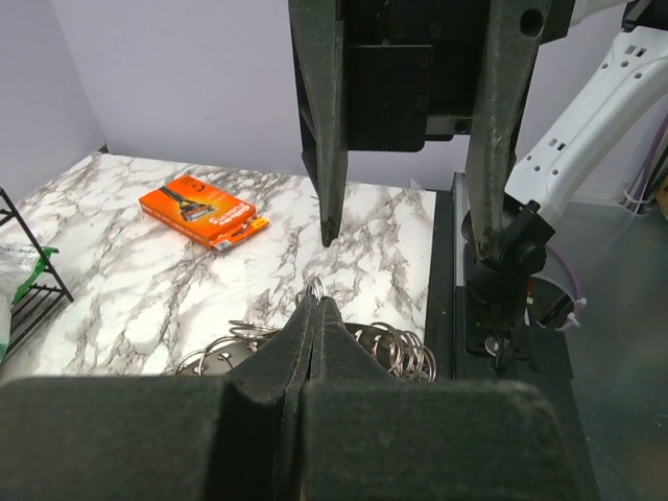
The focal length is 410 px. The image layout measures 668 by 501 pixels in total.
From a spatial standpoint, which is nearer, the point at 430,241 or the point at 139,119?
the point at 430,241

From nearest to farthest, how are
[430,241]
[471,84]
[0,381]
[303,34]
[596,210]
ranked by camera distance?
1. [303,34]
2. [471,84]
3. [0,381]
4. [430,241]
5. [596,210]

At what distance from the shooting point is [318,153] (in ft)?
0.473

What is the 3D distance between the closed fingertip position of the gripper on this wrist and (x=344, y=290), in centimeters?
39.6

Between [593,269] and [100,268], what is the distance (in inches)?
27.41

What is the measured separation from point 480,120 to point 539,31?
3.3 cm

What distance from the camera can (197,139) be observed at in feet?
2.720

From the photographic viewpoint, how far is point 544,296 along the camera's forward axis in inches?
21.02

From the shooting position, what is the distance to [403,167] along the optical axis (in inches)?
30.19

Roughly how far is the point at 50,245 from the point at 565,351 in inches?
28.50

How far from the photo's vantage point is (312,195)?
72.0cm

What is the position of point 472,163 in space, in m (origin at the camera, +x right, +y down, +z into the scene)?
(0.054, -0.037, 0.162)

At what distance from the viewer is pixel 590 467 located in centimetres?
36.9

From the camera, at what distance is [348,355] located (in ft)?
0.298

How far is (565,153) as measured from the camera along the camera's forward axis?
403mm

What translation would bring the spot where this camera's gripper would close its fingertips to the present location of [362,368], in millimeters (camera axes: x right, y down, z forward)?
(12, 4, -66)

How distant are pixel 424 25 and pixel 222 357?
1.307 feet

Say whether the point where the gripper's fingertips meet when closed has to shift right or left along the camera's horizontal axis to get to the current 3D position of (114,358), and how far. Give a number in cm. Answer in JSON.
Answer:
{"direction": "left", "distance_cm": 24.7}

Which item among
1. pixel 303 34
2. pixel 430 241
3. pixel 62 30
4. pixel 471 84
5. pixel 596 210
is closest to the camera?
pixel 303 34

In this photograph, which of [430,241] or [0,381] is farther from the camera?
[430,241]

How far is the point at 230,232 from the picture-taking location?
2.018ft

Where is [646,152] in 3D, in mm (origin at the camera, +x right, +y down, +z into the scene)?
(492, -163, 641)

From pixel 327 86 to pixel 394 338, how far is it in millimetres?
344

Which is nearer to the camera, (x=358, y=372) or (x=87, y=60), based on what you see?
(x=358, y=372)

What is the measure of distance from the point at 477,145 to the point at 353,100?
56 mm

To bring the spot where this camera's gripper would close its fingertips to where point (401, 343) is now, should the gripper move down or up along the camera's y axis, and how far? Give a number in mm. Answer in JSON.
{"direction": "down", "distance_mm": 76}

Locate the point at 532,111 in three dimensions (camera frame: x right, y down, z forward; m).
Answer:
(0.323, -0.238, 0.669)
